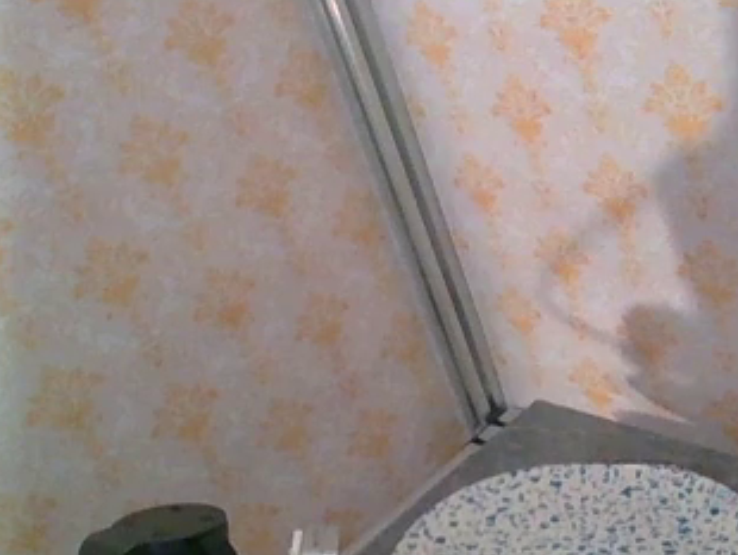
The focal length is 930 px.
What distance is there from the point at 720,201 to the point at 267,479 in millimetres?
436

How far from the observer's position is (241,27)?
74.2 cm

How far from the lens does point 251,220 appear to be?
30.02 inches

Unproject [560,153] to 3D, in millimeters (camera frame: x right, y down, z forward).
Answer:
(143, -91, 691)

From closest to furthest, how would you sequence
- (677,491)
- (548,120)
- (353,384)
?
1. (677,491)
2. (548,120)
3. (353,384)

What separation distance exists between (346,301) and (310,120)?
155 mm

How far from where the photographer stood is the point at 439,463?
90.9 centimetres

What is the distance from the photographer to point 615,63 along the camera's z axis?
61.1 cm

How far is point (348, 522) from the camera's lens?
0.853 metres

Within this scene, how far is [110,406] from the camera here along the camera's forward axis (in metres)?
0.713

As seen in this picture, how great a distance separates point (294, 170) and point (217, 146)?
6.9 cm

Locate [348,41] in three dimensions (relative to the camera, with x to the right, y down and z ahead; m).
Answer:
(-0.013, -0.185, 0.771)

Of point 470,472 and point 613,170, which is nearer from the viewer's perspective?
point 613,170

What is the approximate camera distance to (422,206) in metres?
0.828

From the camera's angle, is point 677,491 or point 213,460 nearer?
point 677,491

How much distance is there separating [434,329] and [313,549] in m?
0.333

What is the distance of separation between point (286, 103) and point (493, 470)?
13.69 inches

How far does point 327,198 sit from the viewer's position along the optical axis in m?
0.802

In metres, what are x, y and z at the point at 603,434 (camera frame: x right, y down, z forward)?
(0.202, 0.135, 0.776)

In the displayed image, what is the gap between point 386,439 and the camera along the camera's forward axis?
0.867m

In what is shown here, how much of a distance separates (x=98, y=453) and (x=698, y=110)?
488 mm

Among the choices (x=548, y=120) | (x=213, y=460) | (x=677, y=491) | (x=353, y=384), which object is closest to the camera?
(x=677, y=491)

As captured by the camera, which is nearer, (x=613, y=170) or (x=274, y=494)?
(x=613, y=170)
